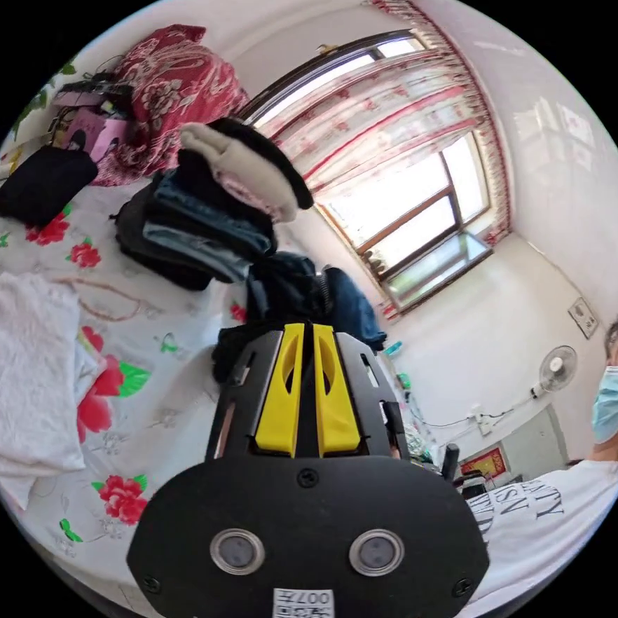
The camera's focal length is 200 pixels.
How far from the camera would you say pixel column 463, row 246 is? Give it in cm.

222.6cm

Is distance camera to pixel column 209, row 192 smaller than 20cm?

No

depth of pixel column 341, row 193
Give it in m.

1.640m

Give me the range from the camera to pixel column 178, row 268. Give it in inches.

17.8in

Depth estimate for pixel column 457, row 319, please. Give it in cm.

208.4cm

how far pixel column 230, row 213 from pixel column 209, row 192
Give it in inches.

3.1in

